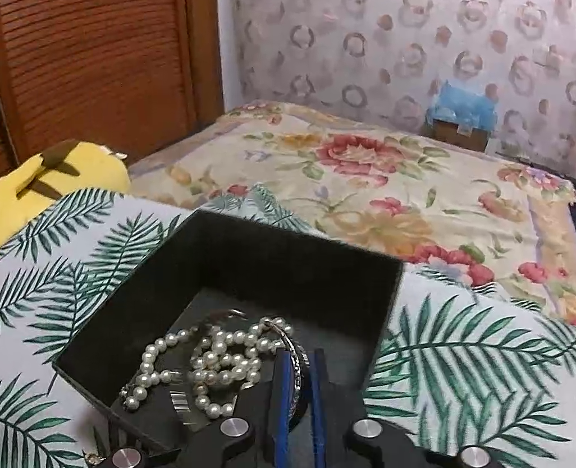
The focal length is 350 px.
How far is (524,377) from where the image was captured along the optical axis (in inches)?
6.33

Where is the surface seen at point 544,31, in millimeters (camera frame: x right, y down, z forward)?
(1286, -1107, 1182)

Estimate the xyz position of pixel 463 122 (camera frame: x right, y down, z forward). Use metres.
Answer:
(0.894, -0.601, 1.566)

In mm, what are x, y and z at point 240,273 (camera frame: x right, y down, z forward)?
(-30, 25, 215)

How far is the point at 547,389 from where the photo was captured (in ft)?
0.496

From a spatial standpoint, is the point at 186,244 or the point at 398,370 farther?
the point at 186,244

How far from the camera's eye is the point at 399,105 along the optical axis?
182.2 cm

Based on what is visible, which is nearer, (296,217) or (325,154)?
(296,217)

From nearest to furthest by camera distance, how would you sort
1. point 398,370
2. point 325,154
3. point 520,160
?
point 398,370 < point 325,154 < point 520,160

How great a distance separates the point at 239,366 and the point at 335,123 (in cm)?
122.3

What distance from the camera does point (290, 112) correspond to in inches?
51.44

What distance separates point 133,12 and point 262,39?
1.219m

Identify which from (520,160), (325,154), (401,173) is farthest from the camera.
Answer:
(520,160)

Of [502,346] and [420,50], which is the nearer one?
[502,346]

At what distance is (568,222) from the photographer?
2.602 ft

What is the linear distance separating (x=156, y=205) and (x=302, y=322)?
0.198 meters

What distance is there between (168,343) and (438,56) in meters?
1.939

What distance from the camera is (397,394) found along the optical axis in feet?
0.542

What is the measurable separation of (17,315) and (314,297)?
0.803ft

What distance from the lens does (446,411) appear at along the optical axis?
0.503 ft

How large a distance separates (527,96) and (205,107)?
1615 millimetres

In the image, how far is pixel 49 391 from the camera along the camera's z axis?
16.7 cm

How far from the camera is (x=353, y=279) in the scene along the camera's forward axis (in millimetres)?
180
